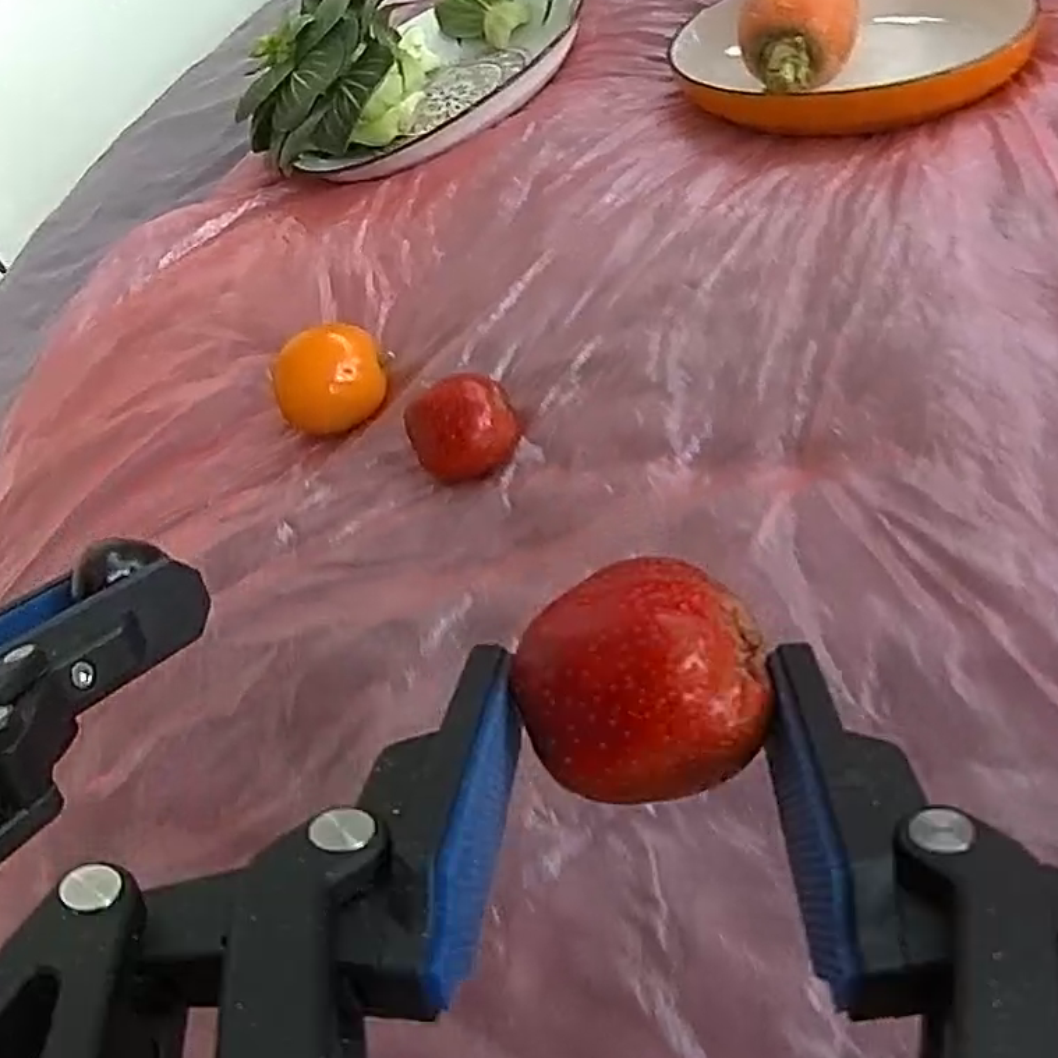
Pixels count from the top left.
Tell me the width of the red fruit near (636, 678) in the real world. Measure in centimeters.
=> around 3.3 centimeters
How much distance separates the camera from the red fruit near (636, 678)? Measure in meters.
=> around 0.101 meters
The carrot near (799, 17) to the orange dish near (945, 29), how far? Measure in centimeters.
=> around 7.4 centimeters
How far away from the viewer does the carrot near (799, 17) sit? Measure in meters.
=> around 0.304 meters
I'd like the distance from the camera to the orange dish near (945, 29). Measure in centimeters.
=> around 32.5 centimeters
